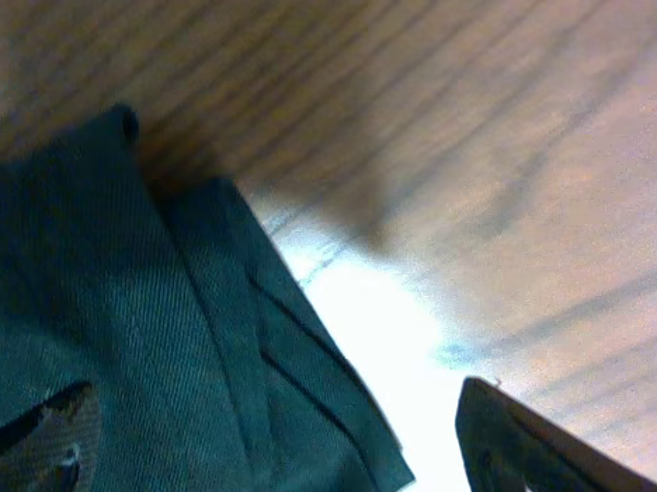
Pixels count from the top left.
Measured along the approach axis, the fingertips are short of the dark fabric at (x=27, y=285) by three centimetres.
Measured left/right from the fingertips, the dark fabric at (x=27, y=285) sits six centimetres to the left.
